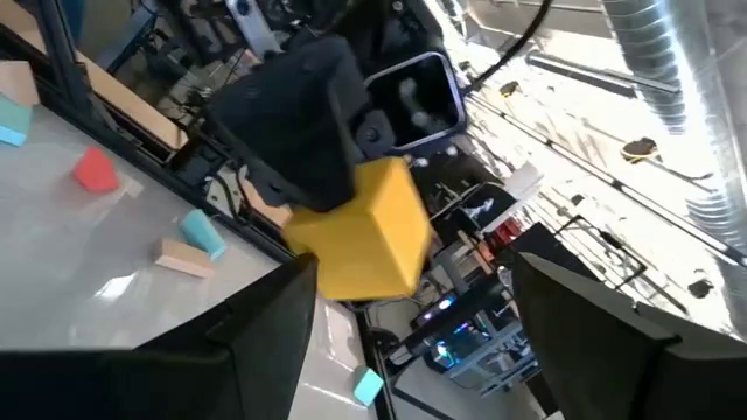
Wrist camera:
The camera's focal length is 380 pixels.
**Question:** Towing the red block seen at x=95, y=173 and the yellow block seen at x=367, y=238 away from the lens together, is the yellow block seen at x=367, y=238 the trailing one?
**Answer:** Yes

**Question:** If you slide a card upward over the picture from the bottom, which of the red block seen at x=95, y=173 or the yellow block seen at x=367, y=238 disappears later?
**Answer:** The red block

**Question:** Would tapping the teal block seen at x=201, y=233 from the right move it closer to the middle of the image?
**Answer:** No

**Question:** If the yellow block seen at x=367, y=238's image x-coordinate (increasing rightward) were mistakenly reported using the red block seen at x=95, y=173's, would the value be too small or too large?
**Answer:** Too small

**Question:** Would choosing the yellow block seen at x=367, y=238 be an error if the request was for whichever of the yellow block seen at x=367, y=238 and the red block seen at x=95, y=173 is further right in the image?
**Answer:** No

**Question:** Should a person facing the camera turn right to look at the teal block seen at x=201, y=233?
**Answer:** Yes

